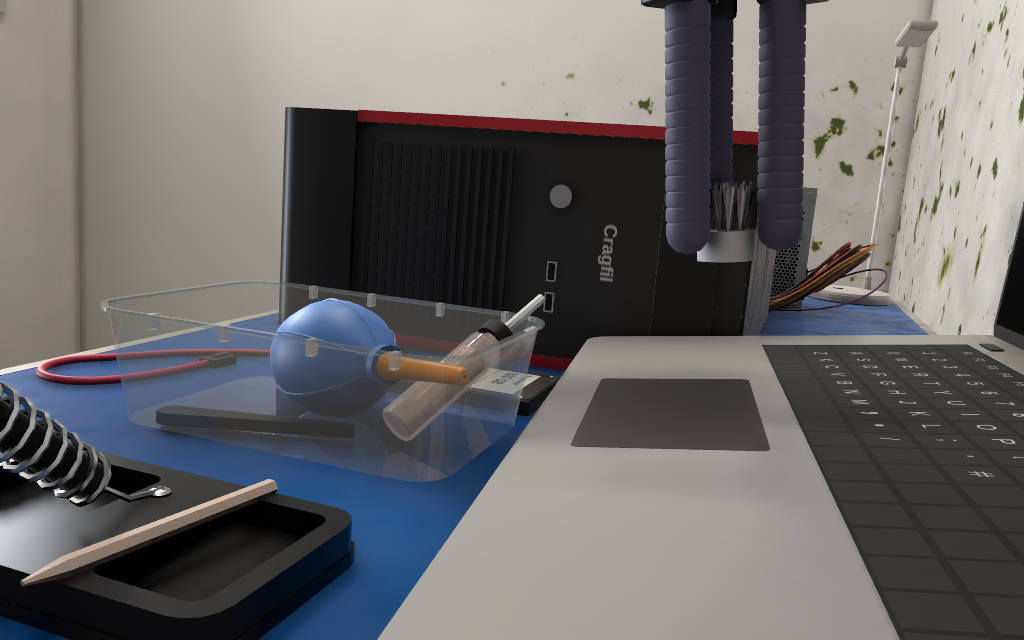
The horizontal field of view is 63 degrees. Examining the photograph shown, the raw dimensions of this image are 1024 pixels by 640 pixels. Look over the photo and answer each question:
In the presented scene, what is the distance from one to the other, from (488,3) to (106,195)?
61.17 inches

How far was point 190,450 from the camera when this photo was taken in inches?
14.87

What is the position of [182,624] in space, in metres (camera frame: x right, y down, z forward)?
(-0.085, 0.079, 0.214)

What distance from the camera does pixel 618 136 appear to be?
557 millimetres

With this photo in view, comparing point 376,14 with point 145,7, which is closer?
point 376,14

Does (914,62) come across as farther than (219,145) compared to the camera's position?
No

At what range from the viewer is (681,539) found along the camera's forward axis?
228 millimetres

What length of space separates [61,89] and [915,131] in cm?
271.5

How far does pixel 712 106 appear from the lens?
0.340 metres

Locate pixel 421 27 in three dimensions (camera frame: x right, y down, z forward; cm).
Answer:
(-27.4, -88.6, 250.8)

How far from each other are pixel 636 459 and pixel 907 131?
2153mm

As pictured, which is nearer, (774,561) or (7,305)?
(774,561)

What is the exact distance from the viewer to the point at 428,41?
2.507 meters

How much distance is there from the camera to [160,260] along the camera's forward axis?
2924 millimetres

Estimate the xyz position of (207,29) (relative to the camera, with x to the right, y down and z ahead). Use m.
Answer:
(-1.007, -0.961, 2.738)

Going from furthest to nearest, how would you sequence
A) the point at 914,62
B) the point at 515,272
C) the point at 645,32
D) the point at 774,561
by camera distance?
1. the point at 645,32
2. the point at 914,62
3. the point at 515,272
4. the point at 774,561

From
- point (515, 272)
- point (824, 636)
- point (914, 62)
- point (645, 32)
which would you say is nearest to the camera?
point (824, 636)

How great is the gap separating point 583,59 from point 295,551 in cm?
228.4

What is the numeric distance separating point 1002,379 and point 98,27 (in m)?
3.162

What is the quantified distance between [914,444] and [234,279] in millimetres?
2771

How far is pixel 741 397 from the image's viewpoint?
381 mm

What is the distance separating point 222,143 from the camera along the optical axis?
278.0 centimetres

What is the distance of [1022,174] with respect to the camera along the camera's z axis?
1094 mm
